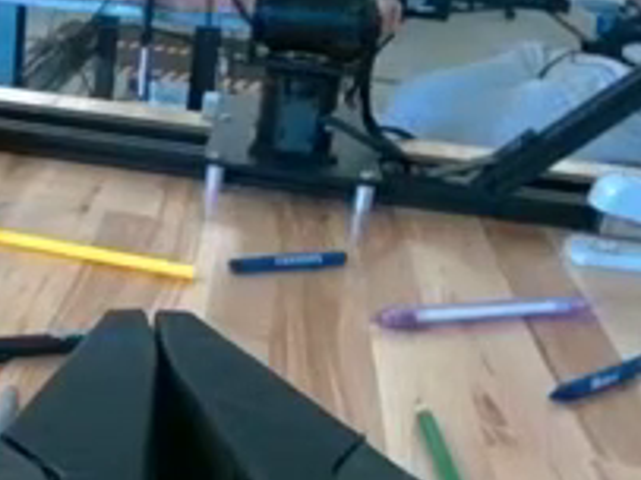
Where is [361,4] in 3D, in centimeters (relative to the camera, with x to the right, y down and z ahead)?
(2.5, -16.3, 72.4)

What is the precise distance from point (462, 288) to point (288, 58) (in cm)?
21.2

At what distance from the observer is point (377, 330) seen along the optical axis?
578mm

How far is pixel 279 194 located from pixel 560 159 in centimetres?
19.4

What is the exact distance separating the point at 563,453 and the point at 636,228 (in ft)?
1.01

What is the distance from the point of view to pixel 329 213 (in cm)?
73.6

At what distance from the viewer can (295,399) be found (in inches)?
3.33

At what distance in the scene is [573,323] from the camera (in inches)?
24.89

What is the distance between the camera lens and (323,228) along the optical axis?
708 millimetres

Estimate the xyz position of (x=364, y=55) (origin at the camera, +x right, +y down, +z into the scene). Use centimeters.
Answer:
(2.8, -13.1, 74.4)

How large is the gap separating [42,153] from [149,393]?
702mm

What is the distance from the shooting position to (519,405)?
1.734ft

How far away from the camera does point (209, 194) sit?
2.398 ft

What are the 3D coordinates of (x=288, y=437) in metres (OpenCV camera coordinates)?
(-0.003, 0.014, 0.077)

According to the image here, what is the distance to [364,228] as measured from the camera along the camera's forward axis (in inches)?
28.38

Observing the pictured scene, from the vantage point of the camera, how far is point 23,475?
6.7 cm

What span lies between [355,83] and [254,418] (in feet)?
2.35
